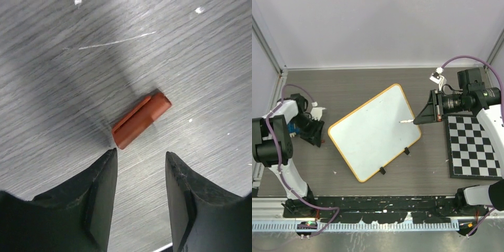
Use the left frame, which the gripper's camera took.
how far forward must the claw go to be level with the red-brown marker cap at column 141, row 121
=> 0.8 cm
